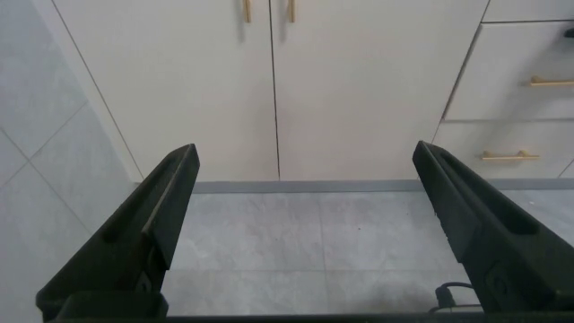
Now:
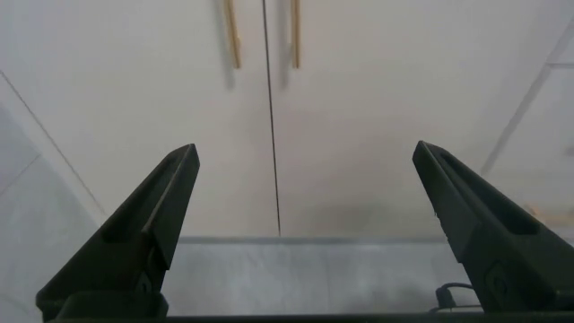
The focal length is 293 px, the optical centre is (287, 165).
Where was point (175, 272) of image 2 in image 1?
[189, 215]
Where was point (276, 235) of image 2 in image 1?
[276, 179]
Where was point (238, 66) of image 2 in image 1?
[248, 21]
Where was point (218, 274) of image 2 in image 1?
[226, 216]
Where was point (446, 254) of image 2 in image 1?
[420, 200]
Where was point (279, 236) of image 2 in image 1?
[278, 180]
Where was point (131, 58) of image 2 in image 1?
[169, 16]
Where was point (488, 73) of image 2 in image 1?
[435, 29]
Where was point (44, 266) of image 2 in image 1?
[90, 189]
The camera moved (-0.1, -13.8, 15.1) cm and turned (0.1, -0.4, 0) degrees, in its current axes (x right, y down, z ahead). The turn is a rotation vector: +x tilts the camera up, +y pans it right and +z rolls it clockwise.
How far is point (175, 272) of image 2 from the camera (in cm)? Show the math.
Match in image 1: (189, 215)
Lens distortion: small
With the camera's turn undone = (189, 215) rotated by (-0.1, 0.4, 0) degrees = (191, 215)
Parallax in y = 215 - 272 = -57 px
Pixels from centre = 215 - 165 = 50 px
Depth = (focal length * move down - pixels from centre * move ahead) / parallax = (293 * (-13.8) - 50 * 15.1) / (-57) = (-4043.4 - 755) / (-57) = -4798.4 / (-57) = 84.2 cm
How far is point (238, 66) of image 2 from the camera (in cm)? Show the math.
Match in image 1: (248, 21)
Lens distortion: small
With the camera's turn undone = (248, 21) rotated by (-0.1, 0.4, 0) degrees = (250, 22)
Parallax in y = 22 - 66 = -44 px
Pixels from centre = 22 - 165 = -143 px
Depth = (focal length * move down - pixels from centre * move ahead) / parallax = (293 * (-13.8) - (-143) * 15.1) / (-44) = (-4043.4 - (-2159.3)) / (-44) = -1884.1 / (-44) = 42.8 cm
